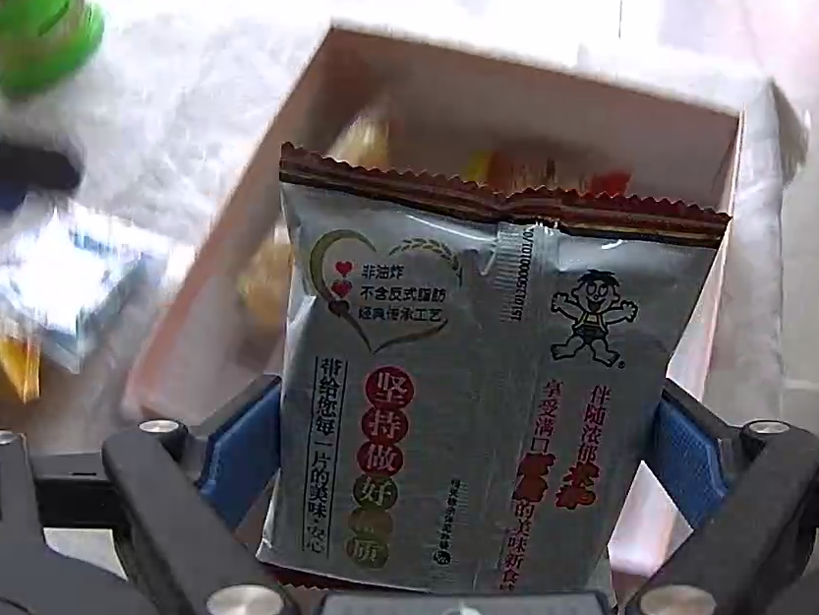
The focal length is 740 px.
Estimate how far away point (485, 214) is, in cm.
10.6
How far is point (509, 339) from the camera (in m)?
0.11
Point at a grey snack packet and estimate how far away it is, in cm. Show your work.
Location: (488, 389)
Opposite edges: (286, 360), (651, 413)
Span in pixels = √((651 − 286)² + (413 − 360)²) = 369 px
True span ≈ 5.8 cm
Depth = focal length × true span ÷ span in pixels = 740 × 5.8 ÷ 369 = 11.6 cm
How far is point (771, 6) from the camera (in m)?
1.23
